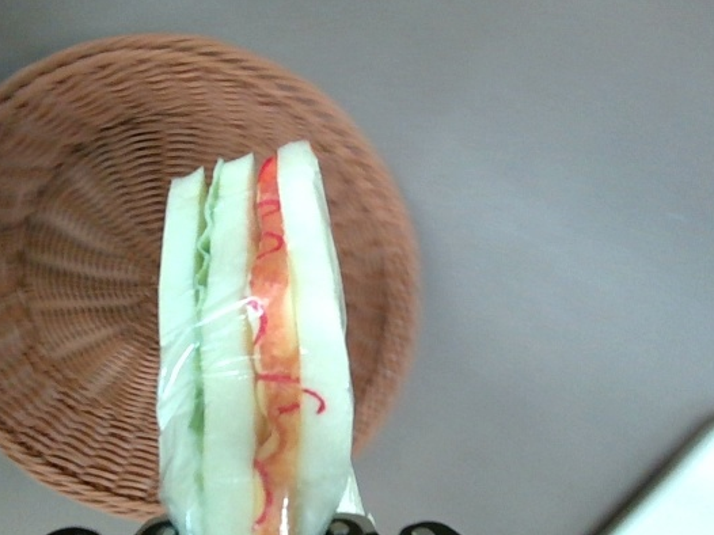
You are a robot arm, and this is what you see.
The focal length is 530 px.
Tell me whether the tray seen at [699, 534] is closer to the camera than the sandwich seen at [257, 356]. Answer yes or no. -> No
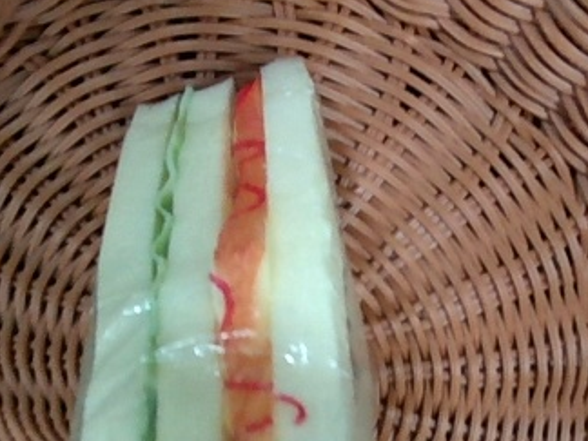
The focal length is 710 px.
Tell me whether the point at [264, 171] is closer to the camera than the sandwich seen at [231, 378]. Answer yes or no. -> No
